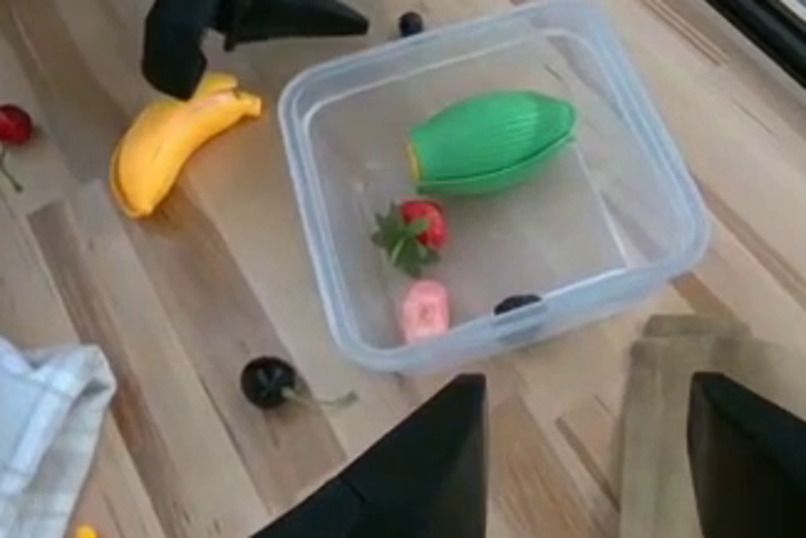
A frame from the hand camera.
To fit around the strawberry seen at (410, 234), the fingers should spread 3.5 centimeters.
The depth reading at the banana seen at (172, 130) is 44.2 centimeters.
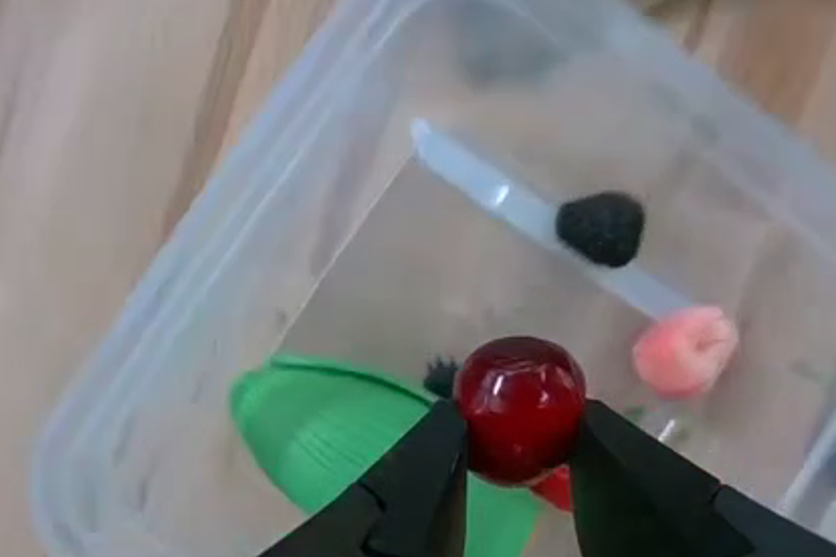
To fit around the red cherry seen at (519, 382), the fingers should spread 1.8 centimeters.
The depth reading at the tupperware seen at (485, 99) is 20.9 centimeters.
